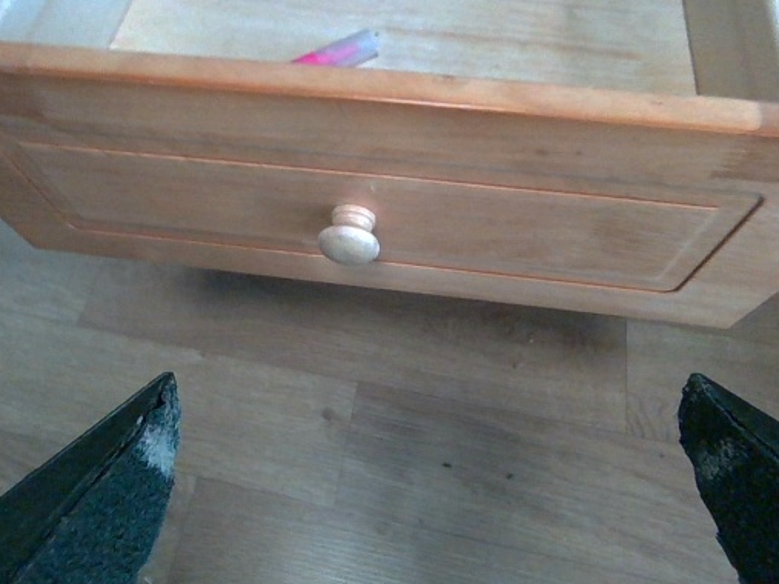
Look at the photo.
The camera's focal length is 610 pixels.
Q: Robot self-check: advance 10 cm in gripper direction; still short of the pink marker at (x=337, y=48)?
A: Yes.
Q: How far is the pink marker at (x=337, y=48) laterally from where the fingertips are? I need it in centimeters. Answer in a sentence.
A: The left/right gap between the gripper fingers and the pink marker at (x=337, y=48) measures 3 cm left.
